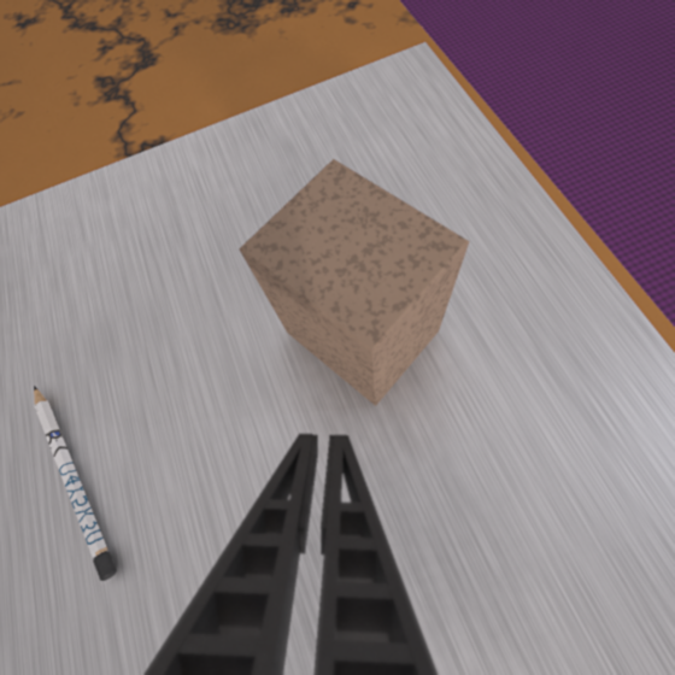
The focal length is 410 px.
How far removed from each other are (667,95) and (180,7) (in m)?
1.664

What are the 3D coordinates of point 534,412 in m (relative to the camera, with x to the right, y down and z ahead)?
(0.099, 0.038, 0.204)

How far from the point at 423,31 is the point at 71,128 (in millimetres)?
284

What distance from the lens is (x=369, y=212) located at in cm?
15.3

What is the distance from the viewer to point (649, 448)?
0.193m

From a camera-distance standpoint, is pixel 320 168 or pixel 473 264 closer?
pixel 473 264

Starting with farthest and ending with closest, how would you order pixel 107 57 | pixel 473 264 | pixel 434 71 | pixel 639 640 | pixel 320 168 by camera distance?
pixel 107 57 > pixel 434 71 > pixel 320 168 > pixel 473 264 > pixel 639 640

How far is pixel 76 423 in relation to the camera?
0.745 ft

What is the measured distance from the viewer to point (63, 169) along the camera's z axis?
0.302 m

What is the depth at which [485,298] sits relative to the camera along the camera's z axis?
0.229 metres

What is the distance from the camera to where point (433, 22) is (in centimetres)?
160.1

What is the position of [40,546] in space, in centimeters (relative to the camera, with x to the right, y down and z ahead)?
(-15.0, 10.5, 20.5)

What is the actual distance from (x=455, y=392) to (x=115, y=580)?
19.1 centimetres

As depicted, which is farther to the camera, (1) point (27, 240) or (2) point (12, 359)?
(1) point (27, 240)

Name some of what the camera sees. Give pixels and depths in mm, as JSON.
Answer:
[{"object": "pencil", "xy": [75, 489], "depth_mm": 207}, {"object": "box", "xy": [357, 276], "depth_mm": 144}]

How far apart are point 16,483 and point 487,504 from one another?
24.4 cm

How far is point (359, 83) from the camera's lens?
0.990ft

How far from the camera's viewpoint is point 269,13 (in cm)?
34.4
